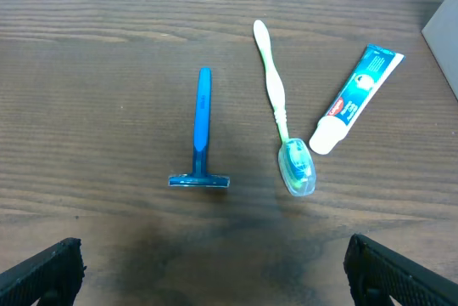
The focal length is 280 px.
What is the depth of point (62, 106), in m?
0.238
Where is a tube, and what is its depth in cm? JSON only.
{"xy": [380, 60], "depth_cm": 24.0}
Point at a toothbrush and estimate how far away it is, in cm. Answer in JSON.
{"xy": [297, 169], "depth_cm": 18.3}
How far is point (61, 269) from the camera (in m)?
0.083
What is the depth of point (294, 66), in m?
0.257
